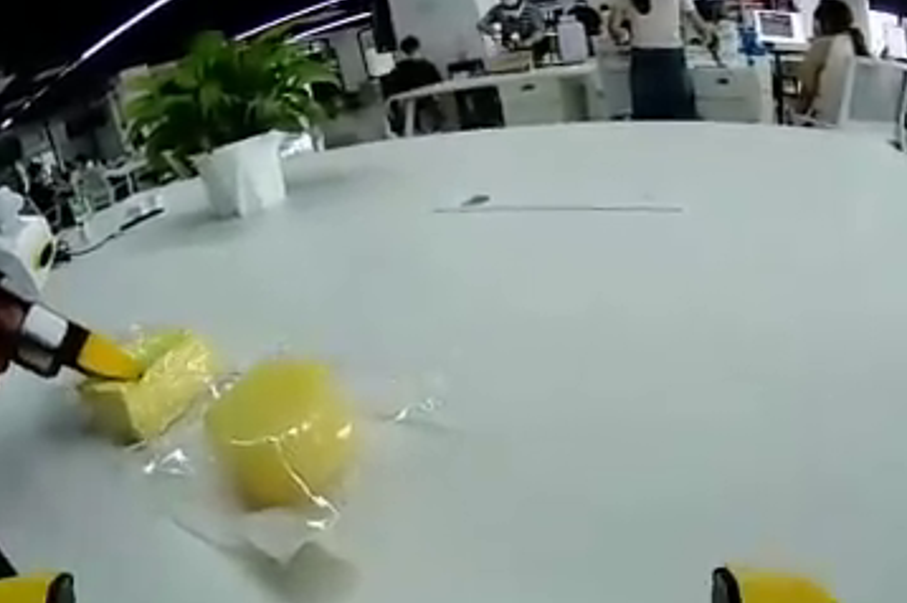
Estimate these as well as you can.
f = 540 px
Question: Sweeping sideways from the photo's centre, which direction gets you to the potted plant at [229, 95] before you hit the edge, left or right?
Answer: left

Question: Would the potted plant at [229, 95] be cut away before the middle if you cropped the photo bit by bit from its right side?
Answer: no

Question: If detections are sorted by top-left-origin y in descending order, which comes first, the yellow silicone block at [279, 429] or the potted plant at [229, 95]?
Answer: the yellow silicone block

